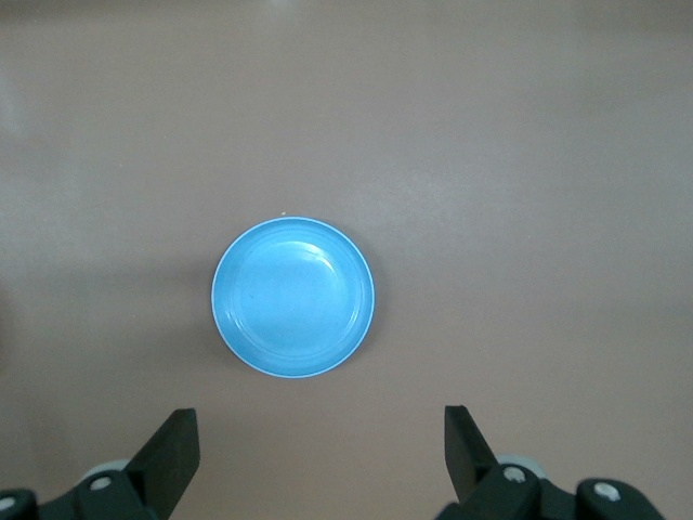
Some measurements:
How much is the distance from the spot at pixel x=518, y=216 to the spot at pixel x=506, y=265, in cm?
6.5 centimetres

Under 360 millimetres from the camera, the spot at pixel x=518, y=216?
no

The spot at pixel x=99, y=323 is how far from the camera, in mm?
527 millimetres

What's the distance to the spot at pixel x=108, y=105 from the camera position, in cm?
51.2 centimetres

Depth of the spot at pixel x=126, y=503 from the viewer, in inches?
3.7 inches

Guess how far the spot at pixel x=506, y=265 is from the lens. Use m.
0.535 metres

